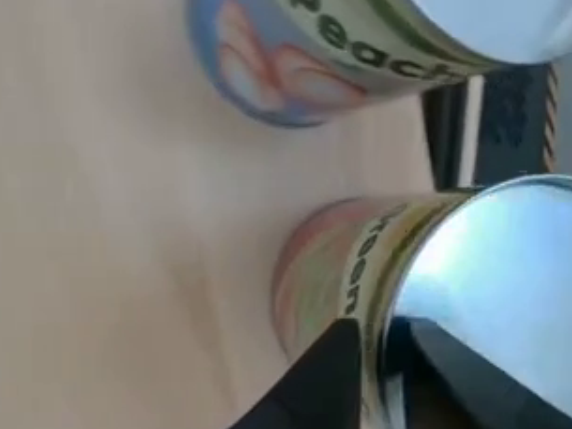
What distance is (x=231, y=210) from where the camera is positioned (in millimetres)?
187

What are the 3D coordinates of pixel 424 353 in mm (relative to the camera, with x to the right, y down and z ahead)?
(21, 21, 88)

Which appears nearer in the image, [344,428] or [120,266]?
[344,428]

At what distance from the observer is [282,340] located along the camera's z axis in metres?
0.18

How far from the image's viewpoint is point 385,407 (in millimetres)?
109

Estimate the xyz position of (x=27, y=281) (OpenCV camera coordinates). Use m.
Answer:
(-0.069, 0.018, 0.167)

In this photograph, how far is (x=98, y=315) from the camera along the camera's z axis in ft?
0.55

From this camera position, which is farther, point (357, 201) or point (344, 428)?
point (357, 201)

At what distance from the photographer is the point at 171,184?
182mm

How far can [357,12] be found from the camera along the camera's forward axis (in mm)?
112

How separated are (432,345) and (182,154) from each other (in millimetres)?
113

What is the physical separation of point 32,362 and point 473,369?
125 mm

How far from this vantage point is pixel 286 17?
0.436 feet

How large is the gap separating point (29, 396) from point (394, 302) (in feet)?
0.35

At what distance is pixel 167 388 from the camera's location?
0.17m

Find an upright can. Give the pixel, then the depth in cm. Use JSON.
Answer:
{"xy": [527, 332], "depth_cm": 11.7}

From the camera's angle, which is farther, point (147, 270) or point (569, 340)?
point (147, 270)

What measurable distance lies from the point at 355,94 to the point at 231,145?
0.05 metres
